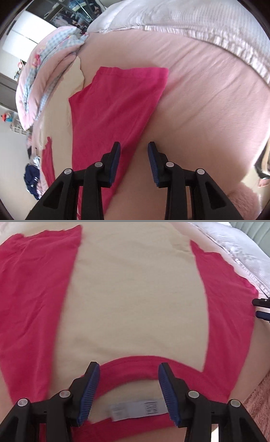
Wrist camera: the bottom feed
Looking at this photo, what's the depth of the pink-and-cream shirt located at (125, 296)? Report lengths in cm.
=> 18.7
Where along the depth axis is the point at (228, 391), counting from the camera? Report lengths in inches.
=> 5.9
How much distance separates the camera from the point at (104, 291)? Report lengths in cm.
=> 18.4
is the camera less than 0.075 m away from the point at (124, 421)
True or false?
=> false
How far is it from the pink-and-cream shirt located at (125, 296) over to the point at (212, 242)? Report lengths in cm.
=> 50.1
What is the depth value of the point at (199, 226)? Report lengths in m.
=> 0.498
